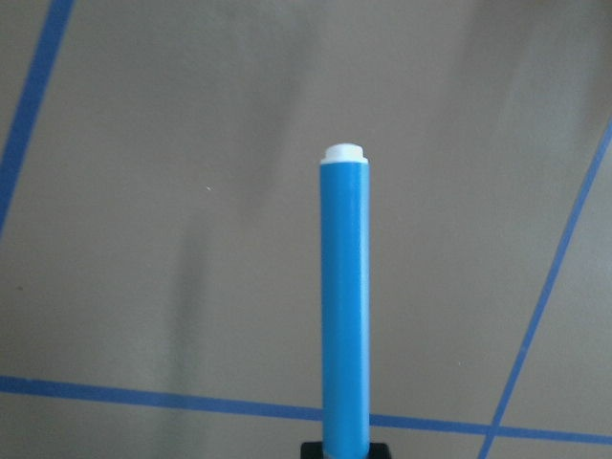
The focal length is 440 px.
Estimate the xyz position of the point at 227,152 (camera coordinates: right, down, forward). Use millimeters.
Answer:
(-48, -46, 267)

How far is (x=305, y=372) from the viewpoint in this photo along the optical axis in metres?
0.32

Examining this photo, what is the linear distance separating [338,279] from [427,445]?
305 mm

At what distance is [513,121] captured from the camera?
0.34 metres

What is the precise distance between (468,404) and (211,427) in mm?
216

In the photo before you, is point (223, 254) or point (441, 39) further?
point (441, 39)

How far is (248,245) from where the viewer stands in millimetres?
282

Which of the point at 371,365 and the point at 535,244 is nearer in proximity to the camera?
the point at 371,365

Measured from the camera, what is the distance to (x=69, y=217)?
244 mm

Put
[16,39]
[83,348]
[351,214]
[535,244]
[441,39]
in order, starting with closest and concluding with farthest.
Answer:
[351,214] < [16,39] < [83,348] < [441,39] < [535,244]

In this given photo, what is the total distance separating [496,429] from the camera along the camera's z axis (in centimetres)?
39.3

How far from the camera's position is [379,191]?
1.008 feet

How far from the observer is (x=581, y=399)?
42.6 centimetres

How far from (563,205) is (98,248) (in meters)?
0.36

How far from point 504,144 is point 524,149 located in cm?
2.0

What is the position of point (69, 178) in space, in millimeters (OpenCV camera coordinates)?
(-129, -27, 240)

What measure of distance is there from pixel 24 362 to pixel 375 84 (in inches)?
10.67

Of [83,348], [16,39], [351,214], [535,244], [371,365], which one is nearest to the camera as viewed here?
[351,214]

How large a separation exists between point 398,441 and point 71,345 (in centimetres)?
25.6

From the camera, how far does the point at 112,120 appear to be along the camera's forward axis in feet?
0.79

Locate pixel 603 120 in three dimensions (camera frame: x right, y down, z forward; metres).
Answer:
(0.248, -0.089, 0.366)

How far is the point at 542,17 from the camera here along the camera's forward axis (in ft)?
1.07
